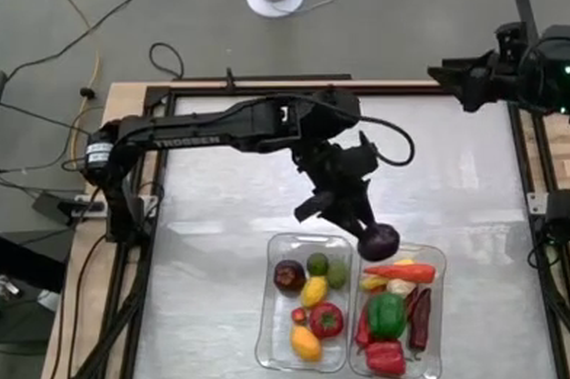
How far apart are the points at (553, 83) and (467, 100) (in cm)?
10.6
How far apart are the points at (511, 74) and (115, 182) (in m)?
0.59
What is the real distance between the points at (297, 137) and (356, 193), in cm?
14.6
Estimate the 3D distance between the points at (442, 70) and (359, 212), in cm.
25.4
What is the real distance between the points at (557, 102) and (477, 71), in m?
0.12
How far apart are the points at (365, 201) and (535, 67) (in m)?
0.32
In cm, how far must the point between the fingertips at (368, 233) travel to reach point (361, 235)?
2.1
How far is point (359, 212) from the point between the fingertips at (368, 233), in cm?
3.6
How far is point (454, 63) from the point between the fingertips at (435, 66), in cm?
3.7
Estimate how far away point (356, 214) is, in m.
0.74
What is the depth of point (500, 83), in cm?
64.2
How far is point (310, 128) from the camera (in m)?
0.67
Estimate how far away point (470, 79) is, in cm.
59.6
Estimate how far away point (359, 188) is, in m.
0.73
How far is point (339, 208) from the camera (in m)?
0.70
